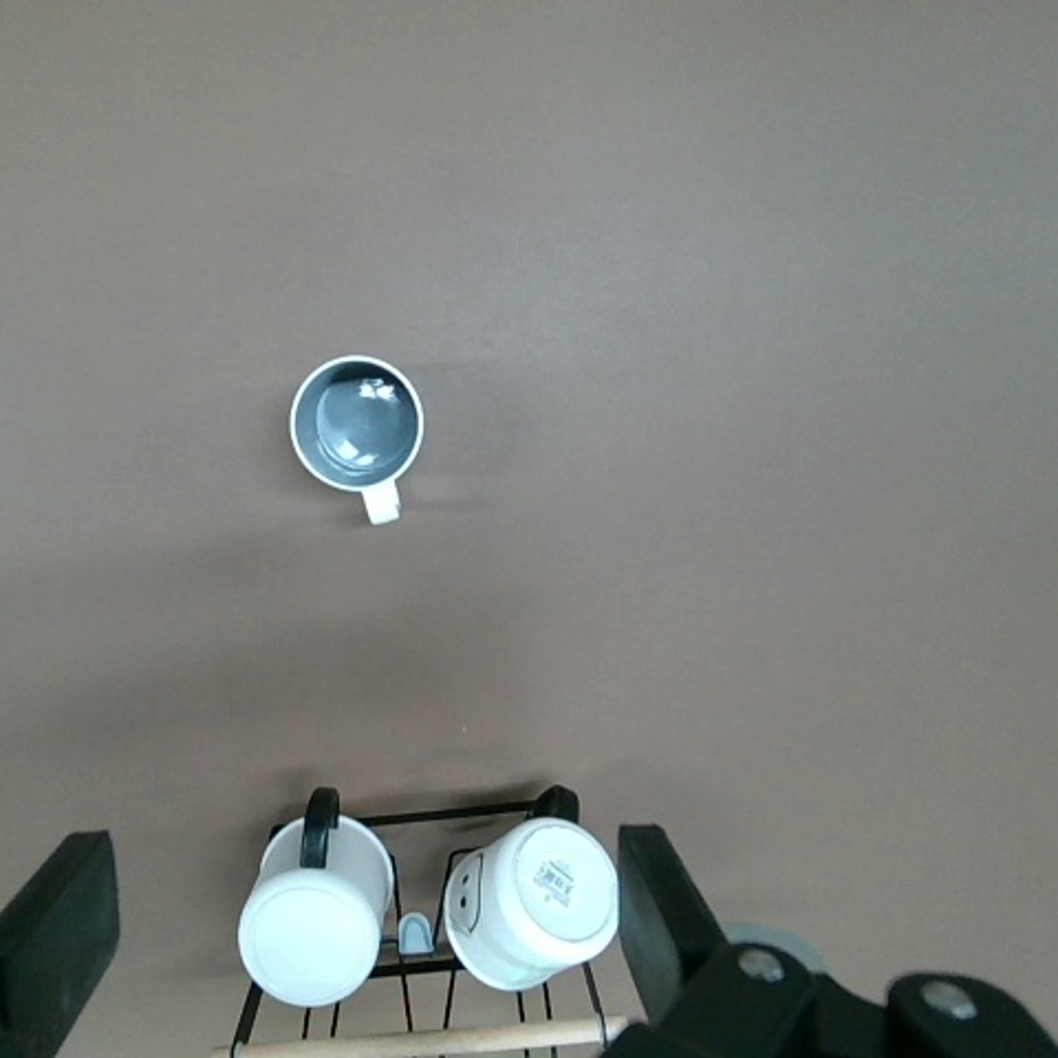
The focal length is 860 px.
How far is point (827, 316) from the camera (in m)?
0.601
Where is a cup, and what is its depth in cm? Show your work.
Pixel: (358, 413)
Opposite edges: (336, 488), (376, 360)
Apparent size = √((376 - 336)² + (488 - 360)²) = 134 px
Real size ≈ 8.8 cm
Depth = focal length × real size / apparent size = 860 × 8.8 / 134 = 56.5 cm
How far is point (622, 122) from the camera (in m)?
0.582
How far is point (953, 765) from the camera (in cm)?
65.2
